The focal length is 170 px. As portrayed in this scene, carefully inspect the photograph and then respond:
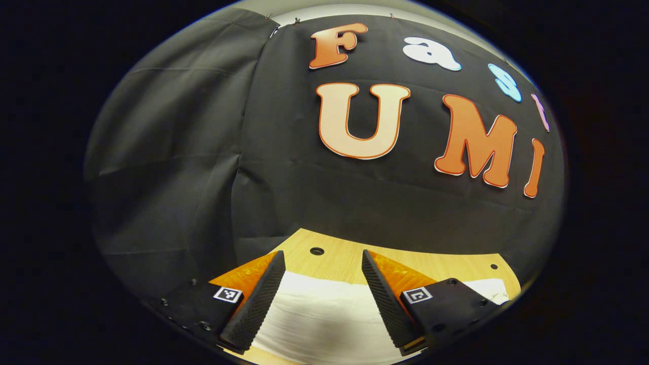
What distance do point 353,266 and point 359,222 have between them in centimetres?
20.7

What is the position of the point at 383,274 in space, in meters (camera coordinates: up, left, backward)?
(-0.075, -0.044, -0.099)

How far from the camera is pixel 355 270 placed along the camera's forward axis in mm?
492

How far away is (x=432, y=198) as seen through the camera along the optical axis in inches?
19.43

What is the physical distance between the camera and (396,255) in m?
0.594

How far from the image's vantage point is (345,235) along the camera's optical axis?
0.687 m

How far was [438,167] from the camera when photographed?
448 mm

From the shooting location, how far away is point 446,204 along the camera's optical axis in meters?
0.475

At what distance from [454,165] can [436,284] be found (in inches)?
21.10

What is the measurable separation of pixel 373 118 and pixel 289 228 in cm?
65.1

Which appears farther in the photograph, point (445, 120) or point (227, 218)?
point (227, 218)

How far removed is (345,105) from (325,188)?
371mm

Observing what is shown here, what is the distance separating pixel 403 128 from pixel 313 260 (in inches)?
24.21

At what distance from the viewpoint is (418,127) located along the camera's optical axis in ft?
1.451

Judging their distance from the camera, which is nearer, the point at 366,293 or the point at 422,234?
the point at 366,293

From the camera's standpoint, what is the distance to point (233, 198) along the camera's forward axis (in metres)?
0.602

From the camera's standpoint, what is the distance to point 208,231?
51.0 cm

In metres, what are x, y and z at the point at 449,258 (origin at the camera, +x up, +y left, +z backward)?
(-0.391, -0.599, -0.521)

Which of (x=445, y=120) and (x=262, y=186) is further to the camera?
(x=262, y=186)

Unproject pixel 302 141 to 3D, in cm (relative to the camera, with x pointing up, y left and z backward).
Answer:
(20.6, 8.5, -62.9)

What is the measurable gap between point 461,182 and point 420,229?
0.268m
